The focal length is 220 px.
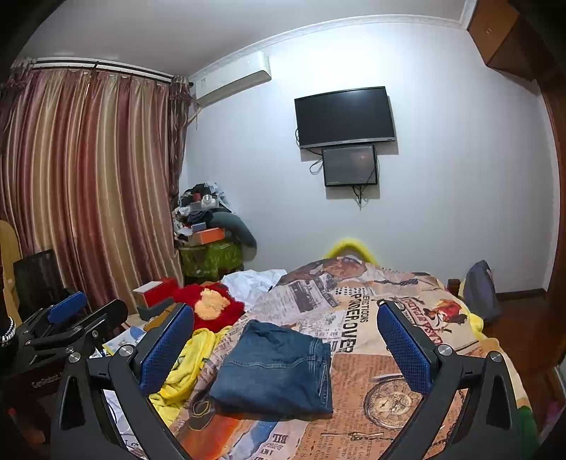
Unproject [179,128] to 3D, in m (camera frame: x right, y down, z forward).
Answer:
(-1.150, -1.199, 1.956)

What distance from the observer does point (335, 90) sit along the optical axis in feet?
4.689

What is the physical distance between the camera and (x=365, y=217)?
159.5 cm

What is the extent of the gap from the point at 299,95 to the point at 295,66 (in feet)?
1.052

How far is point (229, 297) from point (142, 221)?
131.6 cm

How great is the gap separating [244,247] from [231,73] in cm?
175.2

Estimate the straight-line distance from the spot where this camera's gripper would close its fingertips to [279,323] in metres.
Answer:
0.632

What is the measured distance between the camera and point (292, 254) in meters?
1.927

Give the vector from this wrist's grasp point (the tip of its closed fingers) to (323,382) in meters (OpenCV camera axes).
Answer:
(0.073, 0.241, 0.221)

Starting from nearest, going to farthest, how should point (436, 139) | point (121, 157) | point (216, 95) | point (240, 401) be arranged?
1. point (240, 401)
2. point (436, 139)
3. point (121, 157)
4. point (216, 95)

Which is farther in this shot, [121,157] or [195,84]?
[195,84]

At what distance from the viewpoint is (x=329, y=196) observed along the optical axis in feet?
5.501

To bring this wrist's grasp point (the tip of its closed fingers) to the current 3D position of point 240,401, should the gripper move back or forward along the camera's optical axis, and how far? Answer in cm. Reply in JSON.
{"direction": "forward", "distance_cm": 19.5}

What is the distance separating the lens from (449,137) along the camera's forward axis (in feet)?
3.801

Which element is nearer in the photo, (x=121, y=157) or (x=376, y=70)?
(x=376, y=70)

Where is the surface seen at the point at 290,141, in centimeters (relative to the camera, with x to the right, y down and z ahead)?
(4.1, -81.8, 170.2)

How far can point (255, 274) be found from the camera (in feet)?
3.870

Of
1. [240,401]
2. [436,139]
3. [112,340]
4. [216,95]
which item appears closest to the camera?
[240,401]

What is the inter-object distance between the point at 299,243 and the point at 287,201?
0.378 m

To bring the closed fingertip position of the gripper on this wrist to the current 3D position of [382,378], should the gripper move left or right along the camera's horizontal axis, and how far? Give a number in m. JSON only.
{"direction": "right", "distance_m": 0.208}

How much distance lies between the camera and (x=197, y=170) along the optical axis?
2.181m

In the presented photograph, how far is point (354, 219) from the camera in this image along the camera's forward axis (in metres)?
1.636

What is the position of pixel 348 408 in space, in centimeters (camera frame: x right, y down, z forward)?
(12.1, 32.6, 31.3)

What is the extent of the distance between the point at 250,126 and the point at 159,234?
4.229 feet

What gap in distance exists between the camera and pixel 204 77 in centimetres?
172.3

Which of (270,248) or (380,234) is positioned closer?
(380,234)

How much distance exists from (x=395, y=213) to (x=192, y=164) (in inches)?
82.78
